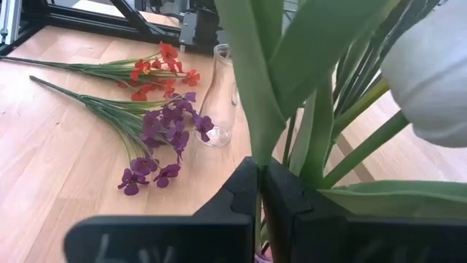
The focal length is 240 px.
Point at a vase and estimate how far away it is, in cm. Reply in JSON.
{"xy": [221, 98], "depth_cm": 33.5}
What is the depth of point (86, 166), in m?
0.292
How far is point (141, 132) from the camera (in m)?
0.324
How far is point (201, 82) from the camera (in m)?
0.483
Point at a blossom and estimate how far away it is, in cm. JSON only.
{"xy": [132, 179], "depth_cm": 28.2}
